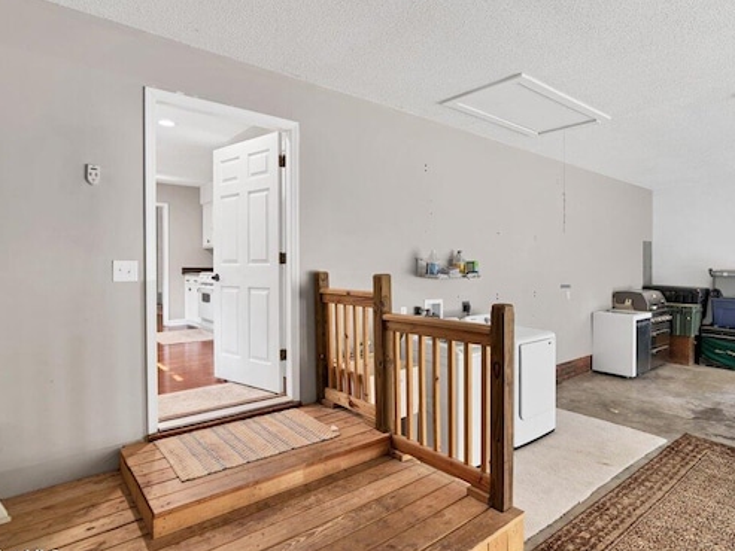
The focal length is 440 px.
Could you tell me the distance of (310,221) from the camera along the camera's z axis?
10.4ft

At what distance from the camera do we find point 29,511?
81.6 inches

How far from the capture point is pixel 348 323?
10.0 ft

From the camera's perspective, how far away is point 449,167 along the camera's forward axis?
406 centimetres

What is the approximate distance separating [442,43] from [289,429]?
2394 millimetres

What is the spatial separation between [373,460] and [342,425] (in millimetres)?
328

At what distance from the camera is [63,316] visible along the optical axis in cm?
234

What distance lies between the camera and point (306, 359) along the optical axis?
3.18 m

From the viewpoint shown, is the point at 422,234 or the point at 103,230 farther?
the point at 422,234

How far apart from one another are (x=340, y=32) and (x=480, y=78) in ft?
3.41

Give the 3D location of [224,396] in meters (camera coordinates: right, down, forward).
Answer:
(-1.03, 0.88, 3.33)

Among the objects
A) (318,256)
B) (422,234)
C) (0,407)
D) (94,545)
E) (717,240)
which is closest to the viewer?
(94,545)

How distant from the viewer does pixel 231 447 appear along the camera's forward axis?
2.42m

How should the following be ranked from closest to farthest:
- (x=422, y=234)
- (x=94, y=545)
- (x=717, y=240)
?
1. (x=94, y=545)
2. (x=422, y=234)
3. (x=717, y=240)

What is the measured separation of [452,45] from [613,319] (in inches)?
175

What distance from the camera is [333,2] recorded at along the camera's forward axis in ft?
7.02

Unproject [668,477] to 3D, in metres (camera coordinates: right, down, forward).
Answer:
(2.05, 1.37, 2.88)

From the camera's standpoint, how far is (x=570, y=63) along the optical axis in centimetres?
263

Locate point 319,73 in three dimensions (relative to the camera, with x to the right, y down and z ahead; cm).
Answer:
(-31, -134, 295)

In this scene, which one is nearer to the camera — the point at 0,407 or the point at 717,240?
the point at 0,407

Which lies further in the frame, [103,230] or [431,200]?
[431,200]

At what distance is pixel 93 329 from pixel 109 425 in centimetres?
51

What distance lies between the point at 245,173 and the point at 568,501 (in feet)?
10.6
